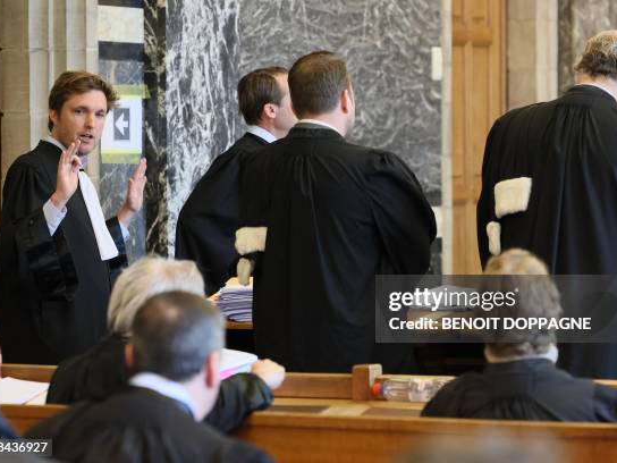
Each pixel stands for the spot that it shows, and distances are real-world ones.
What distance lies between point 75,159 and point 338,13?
726cm

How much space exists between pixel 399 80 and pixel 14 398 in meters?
10.7

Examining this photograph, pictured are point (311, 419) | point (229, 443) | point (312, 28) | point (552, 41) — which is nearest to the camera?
point (229, 443)

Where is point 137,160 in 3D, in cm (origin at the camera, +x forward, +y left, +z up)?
(1356, 96, 40)

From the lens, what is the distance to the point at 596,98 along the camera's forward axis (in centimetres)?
985

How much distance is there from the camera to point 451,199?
2027 centimetres

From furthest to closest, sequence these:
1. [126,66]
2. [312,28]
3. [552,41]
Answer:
[552,41] → [312,28] → [126,66]

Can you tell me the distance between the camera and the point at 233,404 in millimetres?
6272

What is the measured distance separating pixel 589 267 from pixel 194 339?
15.7ft

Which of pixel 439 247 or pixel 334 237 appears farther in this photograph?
pixel 439 247

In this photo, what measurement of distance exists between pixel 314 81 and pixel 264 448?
3492 mm

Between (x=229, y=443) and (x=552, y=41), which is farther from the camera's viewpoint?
(x=552, y=41)

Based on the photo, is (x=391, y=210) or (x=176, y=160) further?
(x=176, y=160)

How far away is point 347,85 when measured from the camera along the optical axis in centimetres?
961

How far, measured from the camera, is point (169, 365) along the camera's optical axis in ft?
17.0

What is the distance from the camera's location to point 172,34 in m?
13.8

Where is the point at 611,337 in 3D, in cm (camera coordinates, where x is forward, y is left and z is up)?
(976, -123, -43)

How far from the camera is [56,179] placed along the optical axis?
10.8m

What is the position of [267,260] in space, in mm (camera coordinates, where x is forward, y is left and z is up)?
(9808, 168, -117)

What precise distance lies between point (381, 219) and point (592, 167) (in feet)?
3.02

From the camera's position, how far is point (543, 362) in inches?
240

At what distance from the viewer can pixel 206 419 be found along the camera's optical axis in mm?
6228

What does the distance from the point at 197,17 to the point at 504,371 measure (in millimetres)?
8421
